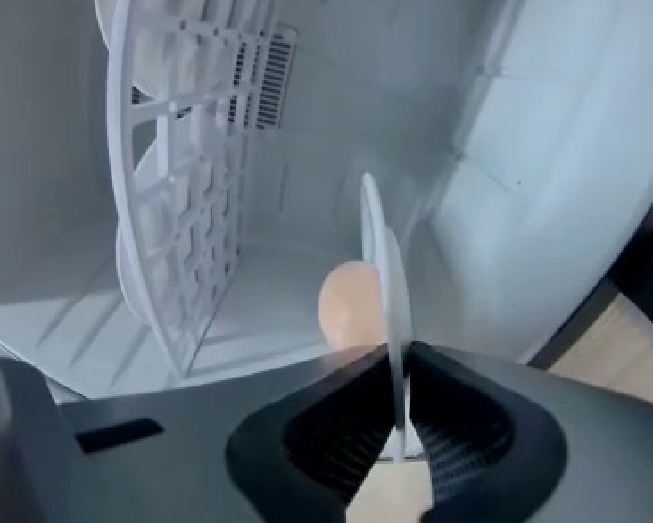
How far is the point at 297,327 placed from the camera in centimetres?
25.3

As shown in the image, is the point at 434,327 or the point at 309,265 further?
the point at 309,265

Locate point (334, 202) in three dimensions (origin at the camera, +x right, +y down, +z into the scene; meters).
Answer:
(0.007, -0.061, 0.282)

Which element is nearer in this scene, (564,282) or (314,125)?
(564,282)

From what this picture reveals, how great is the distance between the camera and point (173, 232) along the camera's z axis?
0.491 feet

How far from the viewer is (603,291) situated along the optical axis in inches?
2.71

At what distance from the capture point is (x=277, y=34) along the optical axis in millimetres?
189

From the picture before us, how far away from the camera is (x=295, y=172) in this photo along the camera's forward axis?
267 millimetres

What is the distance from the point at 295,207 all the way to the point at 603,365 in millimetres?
287

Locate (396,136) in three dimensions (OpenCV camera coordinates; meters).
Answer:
(0.062, -0.117, 0.229)

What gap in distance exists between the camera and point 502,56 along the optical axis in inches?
4.54

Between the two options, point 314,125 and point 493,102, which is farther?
point 314,125

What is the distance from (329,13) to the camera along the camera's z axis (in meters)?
0.172

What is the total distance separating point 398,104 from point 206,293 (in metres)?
0.227

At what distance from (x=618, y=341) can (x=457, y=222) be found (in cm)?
11.6

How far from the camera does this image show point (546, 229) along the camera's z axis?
8.3 centimetres

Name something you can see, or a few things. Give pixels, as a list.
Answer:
- white plate (384, 270)
- wire shelf (223, 90)

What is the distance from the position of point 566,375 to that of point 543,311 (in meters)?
0.070
